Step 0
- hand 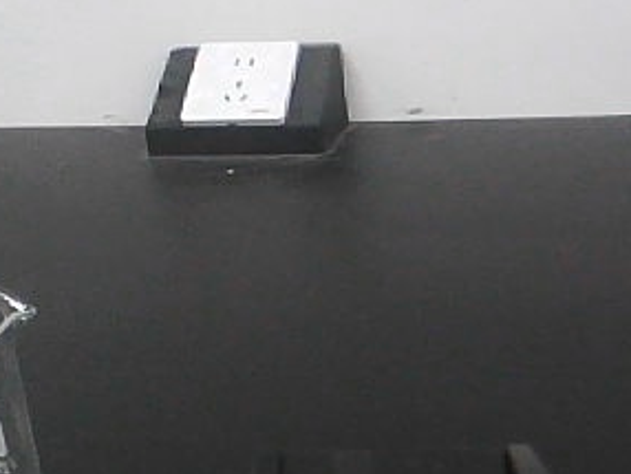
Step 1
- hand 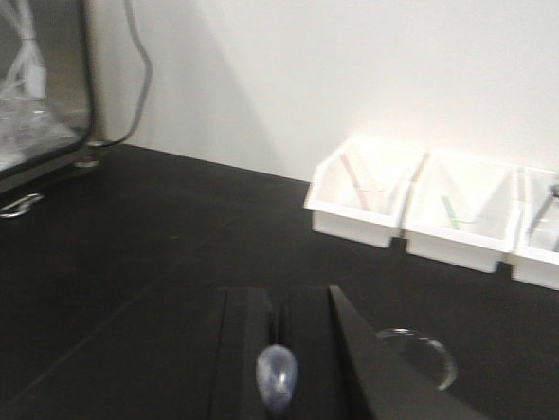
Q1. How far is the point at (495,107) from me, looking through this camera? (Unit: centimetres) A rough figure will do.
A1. 80cm

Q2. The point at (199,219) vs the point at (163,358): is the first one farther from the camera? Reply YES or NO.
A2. YES

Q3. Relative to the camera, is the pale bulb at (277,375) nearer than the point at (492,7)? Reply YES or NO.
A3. YES

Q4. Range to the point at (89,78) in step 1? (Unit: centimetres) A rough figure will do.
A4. 93cm

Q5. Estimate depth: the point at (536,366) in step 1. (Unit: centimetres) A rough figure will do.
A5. 55cm

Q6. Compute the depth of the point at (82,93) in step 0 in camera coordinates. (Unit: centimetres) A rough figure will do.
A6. 96cm

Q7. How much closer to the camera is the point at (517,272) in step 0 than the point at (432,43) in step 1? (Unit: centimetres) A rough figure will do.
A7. 21cm

